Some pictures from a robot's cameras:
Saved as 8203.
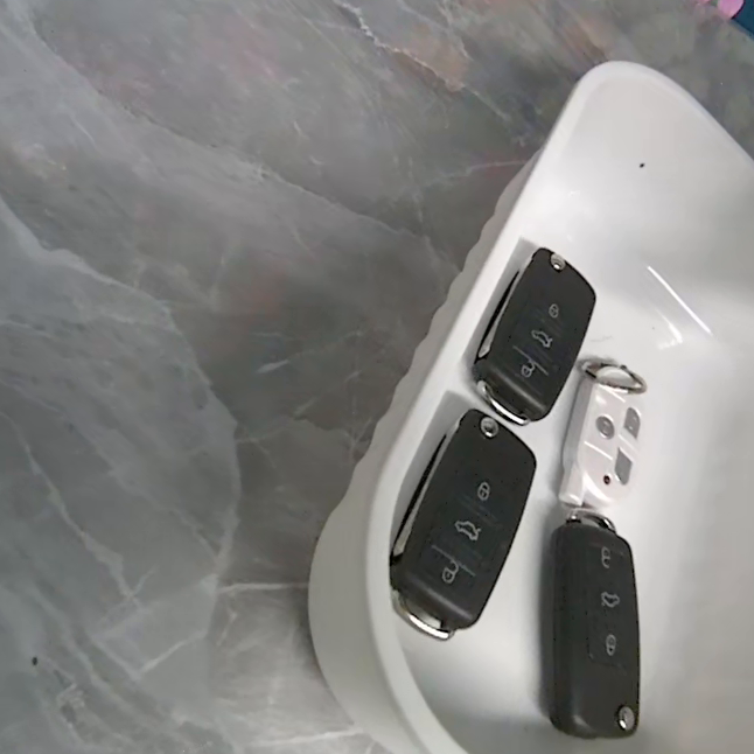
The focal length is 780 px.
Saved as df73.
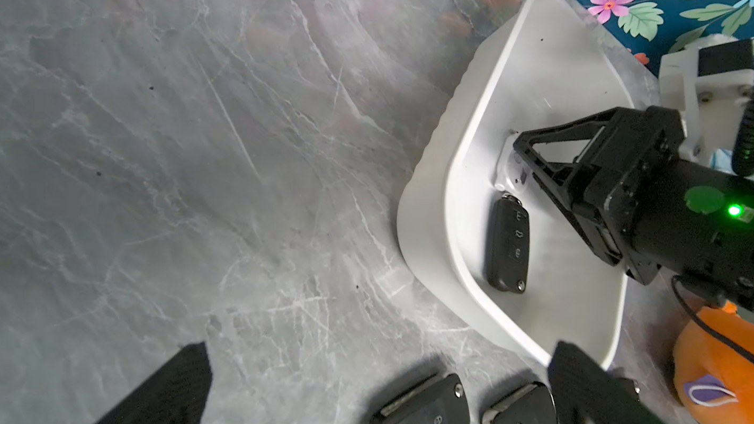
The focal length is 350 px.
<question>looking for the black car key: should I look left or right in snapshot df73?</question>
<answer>Right</answer>
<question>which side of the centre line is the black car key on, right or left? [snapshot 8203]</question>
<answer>Right</answer>
